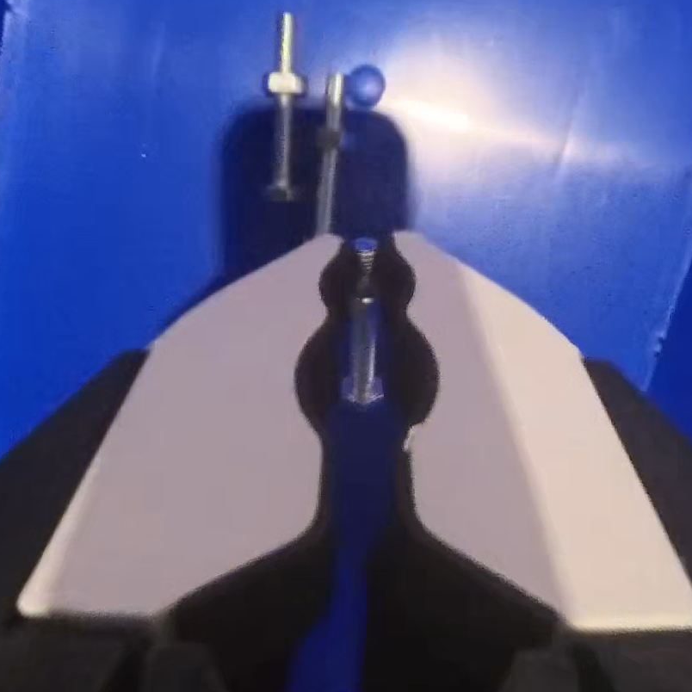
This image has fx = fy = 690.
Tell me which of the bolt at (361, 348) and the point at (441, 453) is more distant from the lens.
The bolt at (361, 348)
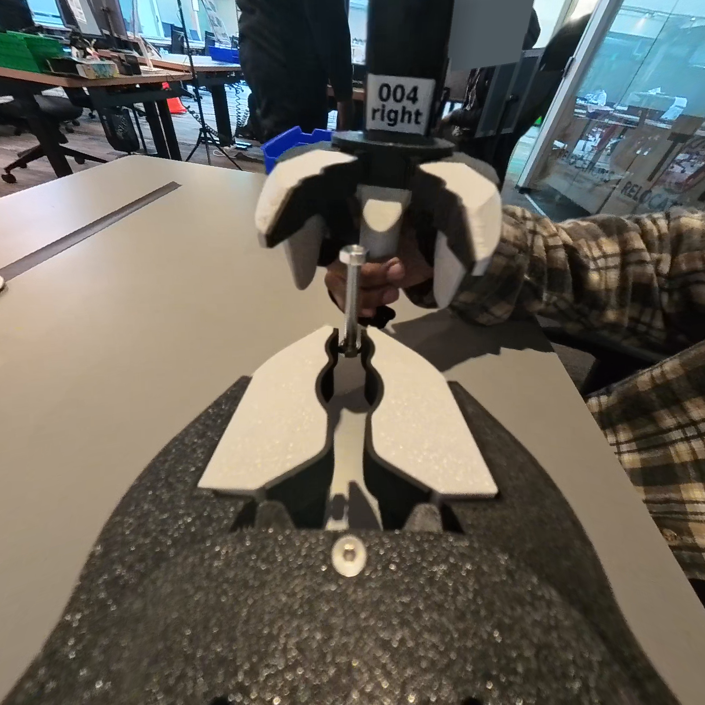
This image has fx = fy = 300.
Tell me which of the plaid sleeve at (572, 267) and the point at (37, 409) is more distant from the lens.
The plaid sleeve at (572, 267)
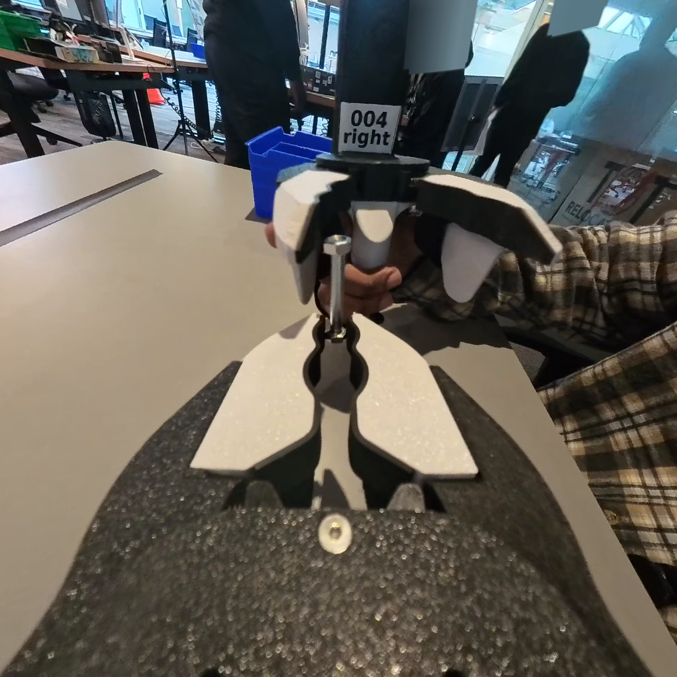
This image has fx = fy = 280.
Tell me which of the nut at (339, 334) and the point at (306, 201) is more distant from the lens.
The nut at (339, 334)
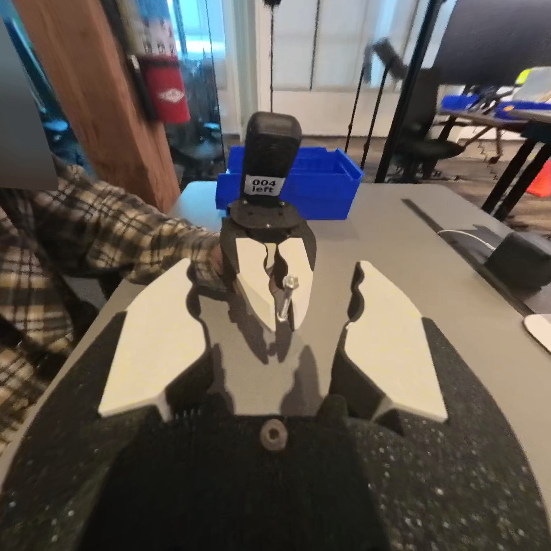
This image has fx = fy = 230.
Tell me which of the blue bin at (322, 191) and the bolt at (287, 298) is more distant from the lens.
The blue bin
